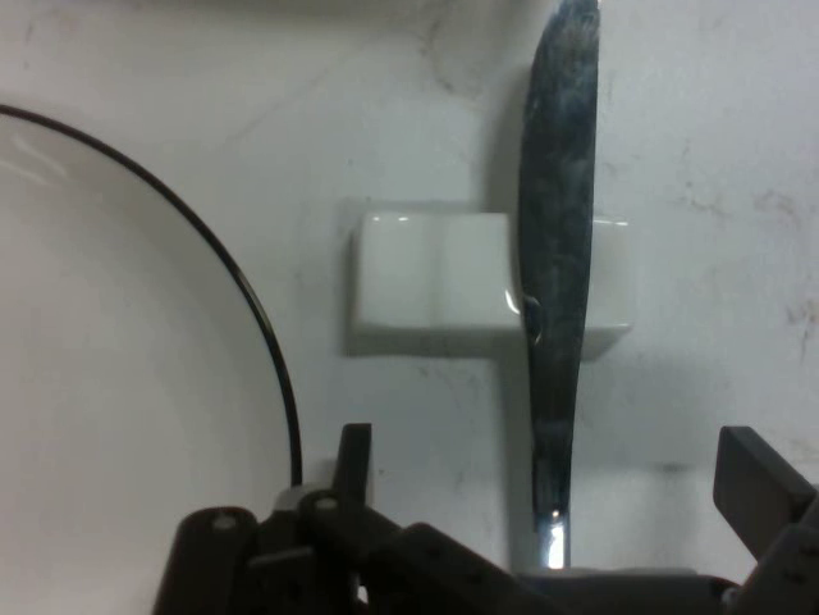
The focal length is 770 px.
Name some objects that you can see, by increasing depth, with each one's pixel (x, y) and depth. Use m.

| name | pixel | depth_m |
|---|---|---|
| silver table knife | [556, 200] | 0.189 |
| white plate | [145, 386] | 0.201 |

